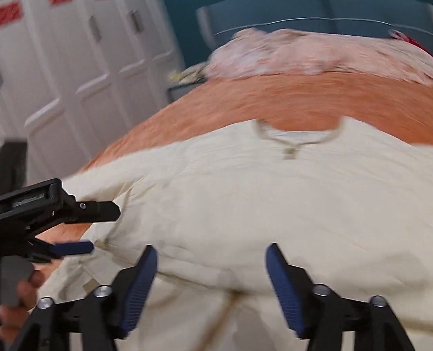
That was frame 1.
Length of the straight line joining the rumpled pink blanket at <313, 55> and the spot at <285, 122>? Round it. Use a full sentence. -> Measured in 3D, the distance from the rumpled pink blanket at <313, 55> to the spot at <285, 122> is 74 cm.
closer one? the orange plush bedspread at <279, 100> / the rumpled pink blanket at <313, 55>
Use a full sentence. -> From the camera's viewpoint, the closer of the orange plush bedspread at <279, 100> and the rumpled pink blanket at <313, 55> is the orange plush bedspread.
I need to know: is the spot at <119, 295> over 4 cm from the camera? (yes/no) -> Yes
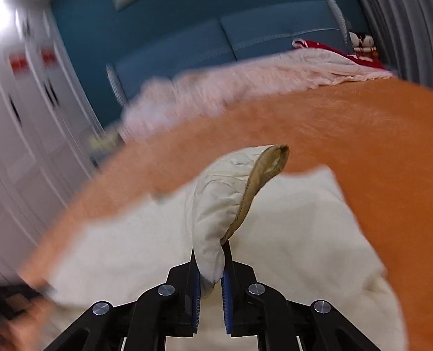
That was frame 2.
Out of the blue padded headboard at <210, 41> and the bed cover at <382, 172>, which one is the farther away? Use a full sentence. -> Of the pair the blue padded headboard at <210, 41> and the bed cover at <382, 172>, the one farther out is the blue padded headboard.
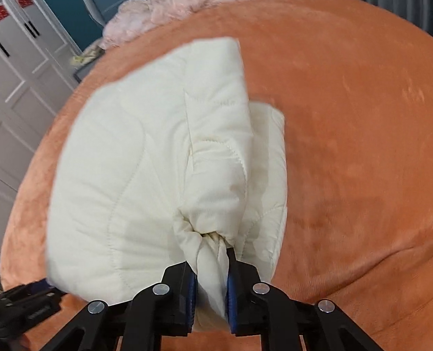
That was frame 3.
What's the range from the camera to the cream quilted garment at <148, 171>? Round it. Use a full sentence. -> The cream quilted garment at <148, 171> appears at a camera distance of 17 cm.
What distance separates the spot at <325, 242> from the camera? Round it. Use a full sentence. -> Measured from the camera, the spot at <325, 242> is 18 cm away.
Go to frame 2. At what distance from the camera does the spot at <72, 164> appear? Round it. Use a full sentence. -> The range from the camera to the spot at <72, 164> is 142 cm.
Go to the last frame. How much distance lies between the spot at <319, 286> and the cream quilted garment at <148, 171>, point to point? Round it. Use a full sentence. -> distance from the spot at <319, 286> to the cream quilted garment at <148, 171> is roughly 18 cm
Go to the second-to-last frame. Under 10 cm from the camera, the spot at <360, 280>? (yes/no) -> No
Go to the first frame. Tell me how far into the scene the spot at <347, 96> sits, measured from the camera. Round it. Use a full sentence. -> The spot at <347, 96> appears at a camera distance of 53 cm.
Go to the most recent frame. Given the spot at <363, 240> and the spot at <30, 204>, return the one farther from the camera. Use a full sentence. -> Of the pair the spot at <363, 240> and the spot at <30, 204>, the one farther out is the spot at <30, 204>.
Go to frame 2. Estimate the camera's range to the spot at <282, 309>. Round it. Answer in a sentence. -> The distance between the camera and the spot at <282, 309> comes out to 6 cm.
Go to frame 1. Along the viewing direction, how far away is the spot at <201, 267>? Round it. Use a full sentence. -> By my estimate, the spot at <201, 267> is 19 cm from the camera.
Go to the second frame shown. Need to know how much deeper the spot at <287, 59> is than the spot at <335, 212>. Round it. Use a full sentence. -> Along the depth axis, the spot at <287, 59> lies beyond the spot at <335, 212> by 85 cm.
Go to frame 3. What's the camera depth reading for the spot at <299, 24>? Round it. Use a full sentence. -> The camera is separated from the spot at <299, 24> by 52 cm.
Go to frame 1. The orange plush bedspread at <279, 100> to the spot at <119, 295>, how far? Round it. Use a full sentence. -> The direct distance between the orange plush bedspread at <279, 100> and the spot at <119, 295> works out to 65 cm.
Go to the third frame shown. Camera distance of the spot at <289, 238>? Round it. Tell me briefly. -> The spot at <289, 238> sits 20 cm from the camera.
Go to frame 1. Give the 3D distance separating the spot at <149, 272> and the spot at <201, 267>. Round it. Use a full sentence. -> Going straight from the spot at <149, 272> to the spot at <201, 267> covers 11 cm.
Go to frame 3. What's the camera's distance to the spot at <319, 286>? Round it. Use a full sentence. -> The spot at <319, 286> appears at a camera distance of 16 cm.
